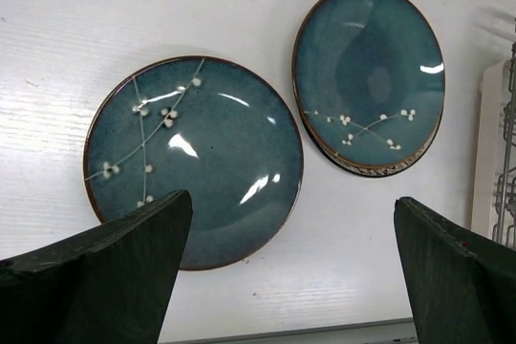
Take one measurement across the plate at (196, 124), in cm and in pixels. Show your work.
Physical size ≈ 20.9 cm
Edge pixels: (103, 102), (288, 213)
Size in the image = sqrt((288 - 103)^2 + (213 - 102)^2) = 216 px
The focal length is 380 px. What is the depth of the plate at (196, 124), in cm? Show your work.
Depth = focal length * physical size / size in the image = 380 * 20.9 / 216 = 36.8 cm
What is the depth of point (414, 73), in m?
0.477
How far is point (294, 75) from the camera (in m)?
0.393
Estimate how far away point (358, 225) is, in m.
0.473
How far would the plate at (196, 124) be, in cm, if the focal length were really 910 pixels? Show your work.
Depth = focal length * physical size / size in the image = 910 * 20.9 / 216 = 88.1 cm
